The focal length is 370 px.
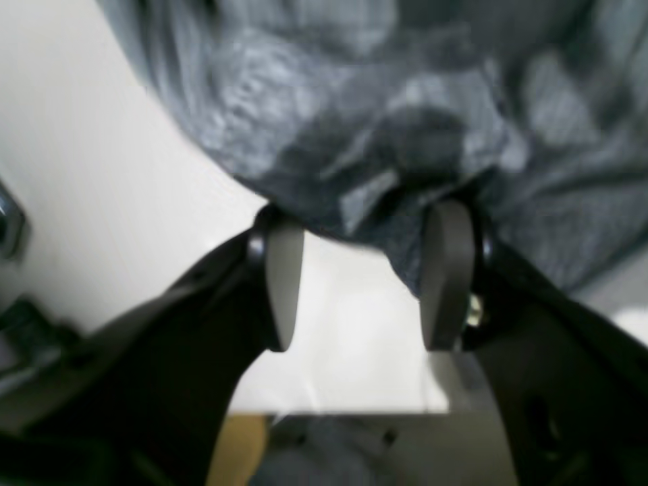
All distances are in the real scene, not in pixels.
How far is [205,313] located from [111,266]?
39.9 cm

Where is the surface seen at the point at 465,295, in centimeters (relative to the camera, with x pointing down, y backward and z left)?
(1.2, -8.0, -3.2)

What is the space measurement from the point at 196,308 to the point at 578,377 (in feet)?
0.231

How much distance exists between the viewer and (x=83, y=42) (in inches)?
9.05

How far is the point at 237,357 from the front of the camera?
8.9 centimetres

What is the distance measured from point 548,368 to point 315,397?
246 millimetres

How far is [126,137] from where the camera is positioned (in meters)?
0.256

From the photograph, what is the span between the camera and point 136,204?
0.981ft

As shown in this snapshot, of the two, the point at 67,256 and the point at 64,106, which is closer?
the point at 64,106

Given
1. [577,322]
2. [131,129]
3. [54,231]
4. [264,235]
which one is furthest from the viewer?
[54,231]

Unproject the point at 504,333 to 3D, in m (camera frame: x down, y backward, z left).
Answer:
(0.020, -0.077, -0.040)

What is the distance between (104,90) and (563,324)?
0.905ft

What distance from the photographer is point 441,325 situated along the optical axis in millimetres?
86

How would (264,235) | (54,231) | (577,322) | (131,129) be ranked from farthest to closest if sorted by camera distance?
1. (54,231)
2. (131,129)
3. (264,235)
4. (577,322)

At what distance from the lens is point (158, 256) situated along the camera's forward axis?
32.4 centimetres

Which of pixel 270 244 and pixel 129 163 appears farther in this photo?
pixel 129 163

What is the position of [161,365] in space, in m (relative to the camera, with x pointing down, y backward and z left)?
(0.021, -0.067, 0.028)

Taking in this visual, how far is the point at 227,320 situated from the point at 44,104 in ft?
1.029

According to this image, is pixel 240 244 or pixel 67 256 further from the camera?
pixel 67 256

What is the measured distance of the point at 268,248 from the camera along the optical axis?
90 millimetres

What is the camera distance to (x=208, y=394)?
3.13 inches

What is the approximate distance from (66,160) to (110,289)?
0.185 meters

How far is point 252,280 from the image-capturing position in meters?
0.090
